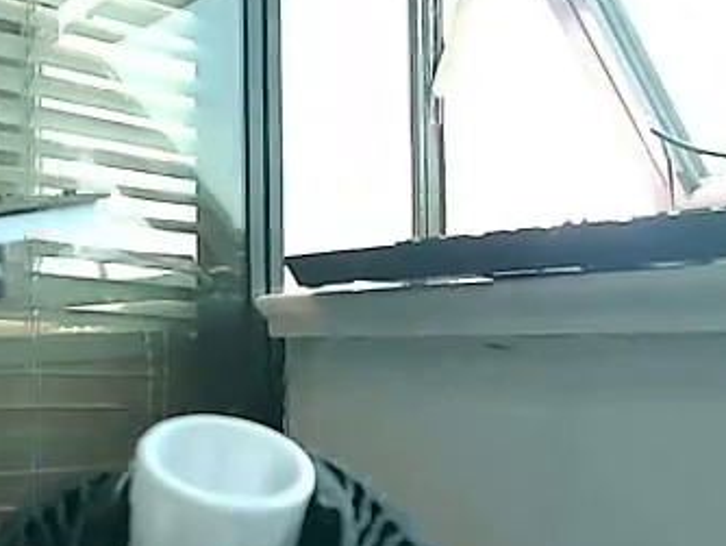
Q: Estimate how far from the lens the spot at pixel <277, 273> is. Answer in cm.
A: approximately 71.5 cm
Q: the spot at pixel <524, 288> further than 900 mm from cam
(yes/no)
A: no
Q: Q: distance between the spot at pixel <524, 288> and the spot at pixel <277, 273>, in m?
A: approximately 0.245 m
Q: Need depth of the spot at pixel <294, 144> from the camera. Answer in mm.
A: approximately 739 mm
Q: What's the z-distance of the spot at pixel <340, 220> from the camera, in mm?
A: approximately 772 mm
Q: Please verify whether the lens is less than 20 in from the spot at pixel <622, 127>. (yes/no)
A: no
